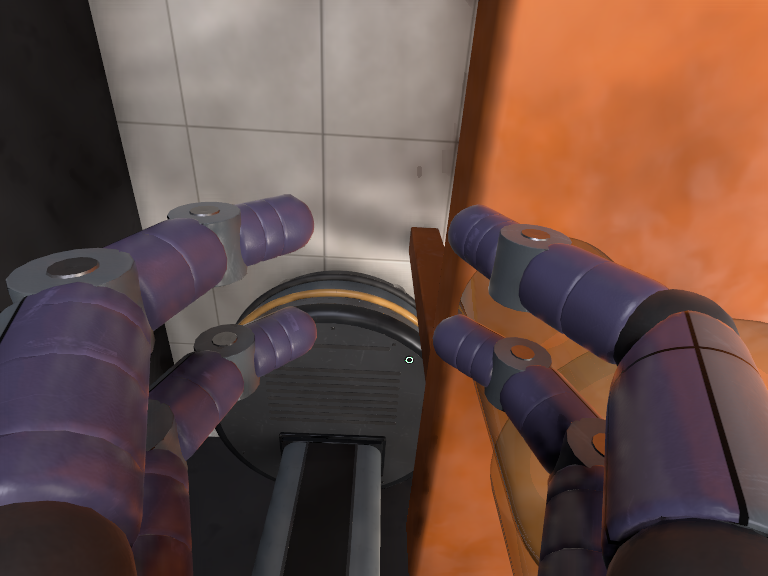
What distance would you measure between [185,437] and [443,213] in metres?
0.950

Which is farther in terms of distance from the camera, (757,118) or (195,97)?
(195,97)

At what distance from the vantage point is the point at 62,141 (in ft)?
2.489

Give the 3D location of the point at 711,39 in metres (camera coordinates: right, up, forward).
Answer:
(0.152, 0.116, 0.193)

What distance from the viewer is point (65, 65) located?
2.483 ft

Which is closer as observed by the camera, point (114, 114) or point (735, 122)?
point (735, 122)

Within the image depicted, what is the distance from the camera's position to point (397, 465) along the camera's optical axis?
1.066m

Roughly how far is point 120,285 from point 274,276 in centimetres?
104.4

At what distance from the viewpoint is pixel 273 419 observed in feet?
3.234

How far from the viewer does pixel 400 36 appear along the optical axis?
0.835 metres

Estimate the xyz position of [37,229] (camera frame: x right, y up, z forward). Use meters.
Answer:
(-0.594, 0.100, 0.713)

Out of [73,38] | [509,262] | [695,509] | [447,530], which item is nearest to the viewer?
[695,509]

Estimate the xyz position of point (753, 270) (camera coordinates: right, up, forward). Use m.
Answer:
(0.223, 0.011, 0.251)

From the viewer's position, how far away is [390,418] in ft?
3.235

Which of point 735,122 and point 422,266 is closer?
point 735,122

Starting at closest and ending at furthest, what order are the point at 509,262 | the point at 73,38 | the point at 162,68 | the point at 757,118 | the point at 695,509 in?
1. the point at 695,509
2. the point at 509,262
3. the point at 757,118
4. the point at 73,38
5. the point at 162,68

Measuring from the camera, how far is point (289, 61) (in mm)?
856

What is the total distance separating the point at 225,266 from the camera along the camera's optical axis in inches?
4.48

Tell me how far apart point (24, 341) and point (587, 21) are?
0.234m

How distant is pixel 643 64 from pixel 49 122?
90.2 centimetres

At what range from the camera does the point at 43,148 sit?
2.351 feet

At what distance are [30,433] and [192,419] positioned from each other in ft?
0.233
